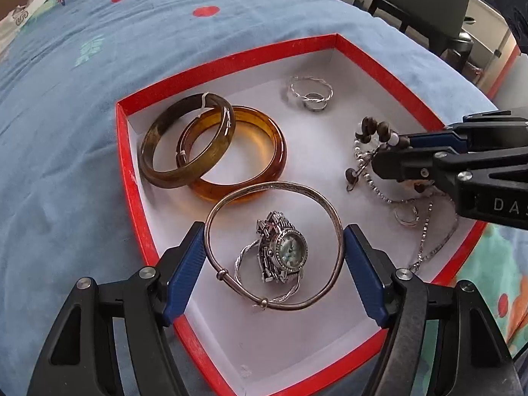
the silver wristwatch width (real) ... 26 mm
